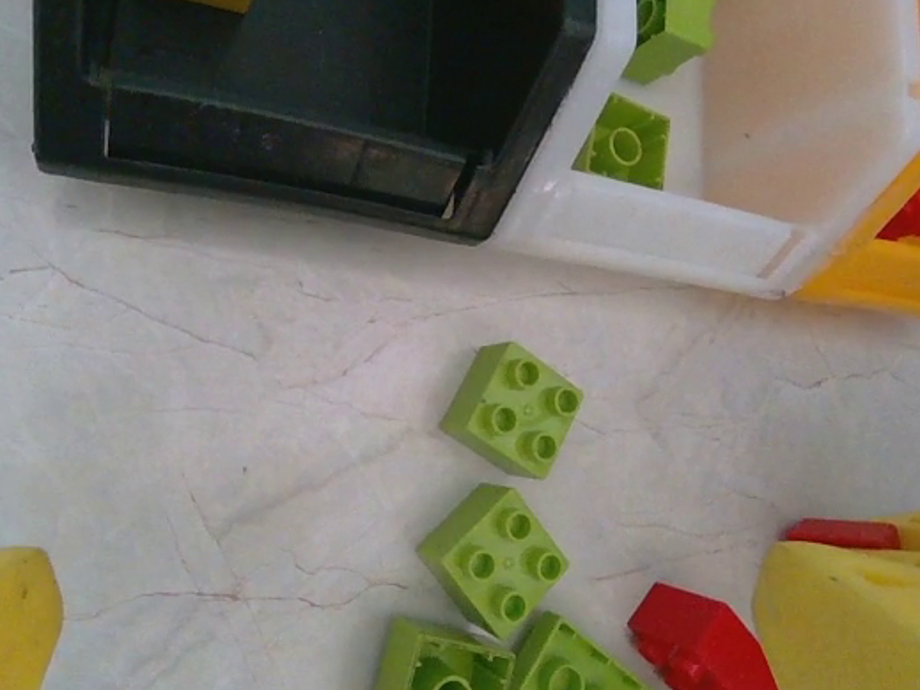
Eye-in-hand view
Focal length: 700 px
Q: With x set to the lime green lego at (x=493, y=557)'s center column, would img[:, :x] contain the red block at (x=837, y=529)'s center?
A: No.
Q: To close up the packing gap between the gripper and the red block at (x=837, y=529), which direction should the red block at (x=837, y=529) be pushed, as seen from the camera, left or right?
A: Left.
